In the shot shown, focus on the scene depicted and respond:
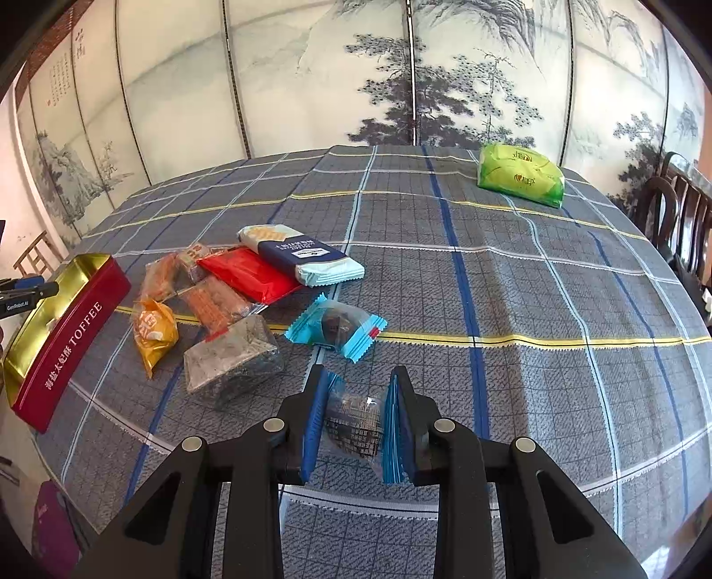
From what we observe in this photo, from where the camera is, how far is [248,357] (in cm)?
14.9

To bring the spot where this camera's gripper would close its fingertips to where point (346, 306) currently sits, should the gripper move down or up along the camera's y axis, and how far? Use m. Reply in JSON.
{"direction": "up", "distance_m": 0.034}

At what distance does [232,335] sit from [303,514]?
0.115m

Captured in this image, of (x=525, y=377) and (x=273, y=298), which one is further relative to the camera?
(x=273, y=298)

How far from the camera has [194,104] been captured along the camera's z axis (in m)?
0.578

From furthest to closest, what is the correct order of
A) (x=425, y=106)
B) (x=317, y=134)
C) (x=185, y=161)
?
(x=185, y=161) > (x=317, y=134) > (x=425, y=106)

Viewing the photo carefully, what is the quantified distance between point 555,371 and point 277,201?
0.376m

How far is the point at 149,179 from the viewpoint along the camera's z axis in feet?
2.553

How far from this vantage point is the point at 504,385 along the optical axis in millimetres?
149

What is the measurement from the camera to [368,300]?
8.29 inches

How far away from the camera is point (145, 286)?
0.718 ft

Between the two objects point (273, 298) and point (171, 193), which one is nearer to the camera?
point (273, 298)

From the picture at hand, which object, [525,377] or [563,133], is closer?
[525,377]

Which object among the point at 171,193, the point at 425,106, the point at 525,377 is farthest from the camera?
the point at 425,106

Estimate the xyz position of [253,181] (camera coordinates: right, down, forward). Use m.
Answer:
(-0.188, -0.220, 0.441)

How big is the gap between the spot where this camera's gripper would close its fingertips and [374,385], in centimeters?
3.5

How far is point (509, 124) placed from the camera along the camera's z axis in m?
0.558

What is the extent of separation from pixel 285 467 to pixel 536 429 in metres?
0.143

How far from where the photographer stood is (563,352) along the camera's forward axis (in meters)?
0.158

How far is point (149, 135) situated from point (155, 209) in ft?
1.820

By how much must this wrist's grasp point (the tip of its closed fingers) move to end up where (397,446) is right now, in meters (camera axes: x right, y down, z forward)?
(0.013, 0.015, -0.041)

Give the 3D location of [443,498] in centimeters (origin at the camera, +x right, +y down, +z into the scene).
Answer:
(2.1, 4.6, 5.1)

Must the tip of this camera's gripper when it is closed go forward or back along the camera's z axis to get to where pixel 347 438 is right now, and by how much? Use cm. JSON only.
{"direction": "back", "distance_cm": 2.9}

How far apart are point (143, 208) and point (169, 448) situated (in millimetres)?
605

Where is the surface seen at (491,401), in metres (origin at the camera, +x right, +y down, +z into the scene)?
(0.082, 0.060, 0.144)

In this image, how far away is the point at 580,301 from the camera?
18.8 cm

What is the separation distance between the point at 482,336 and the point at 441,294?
0.048 metres
